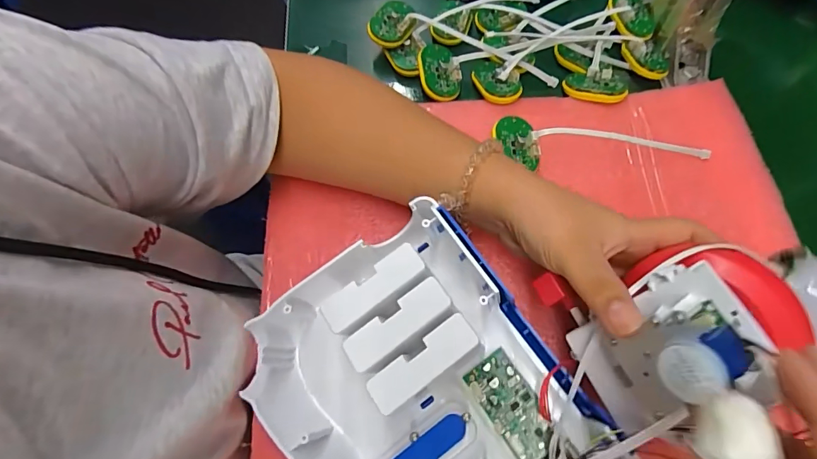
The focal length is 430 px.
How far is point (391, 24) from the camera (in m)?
0.39
